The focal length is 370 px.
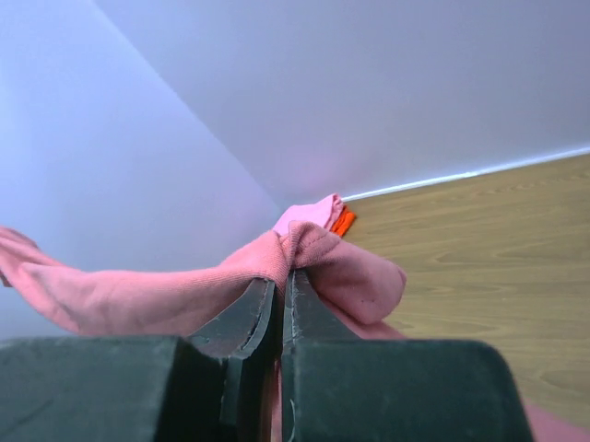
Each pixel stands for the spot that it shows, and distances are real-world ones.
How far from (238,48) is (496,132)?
1.941 feet

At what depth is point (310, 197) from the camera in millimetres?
1157

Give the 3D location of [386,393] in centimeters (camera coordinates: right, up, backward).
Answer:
(0.8, -1.4, -3.1)

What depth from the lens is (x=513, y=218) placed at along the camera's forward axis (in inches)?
26.19

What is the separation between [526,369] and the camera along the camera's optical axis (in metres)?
0.48

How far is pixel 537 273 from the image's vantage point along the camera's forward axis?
56.8cm

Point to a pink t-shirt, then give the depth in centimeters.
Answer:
(309, 214), 101.4 centimeters

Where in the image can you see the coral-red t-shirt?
[138,299]

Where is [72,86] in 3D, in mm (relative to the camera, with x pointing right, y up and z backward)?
(-524, 321, -840)

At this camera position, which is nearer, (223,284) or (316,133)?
(223,284)

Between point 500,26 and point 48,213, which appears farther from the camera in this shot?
point 48,213

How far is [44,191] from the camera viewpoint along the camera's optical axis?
0.78m

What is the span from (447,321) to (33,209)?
841 mm

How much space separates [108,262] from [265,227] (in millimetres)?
502

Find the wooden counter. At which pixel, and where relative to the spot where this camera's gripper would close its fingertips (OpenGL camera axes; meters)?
(479, 249), offset (0.341, -0.028, -0.516)

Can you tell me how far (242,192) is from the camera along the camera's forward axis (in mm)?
1165

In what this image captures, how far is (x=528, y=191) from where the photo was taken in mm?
687

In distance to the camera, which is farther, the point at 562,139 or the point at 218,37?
the point at 218,37

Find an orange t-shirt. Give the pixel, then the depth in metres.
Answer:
(344,221), 0.957 metres

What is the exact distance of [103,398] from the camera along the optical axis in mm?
31

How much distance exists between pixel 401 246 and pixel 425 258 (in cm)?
7.4
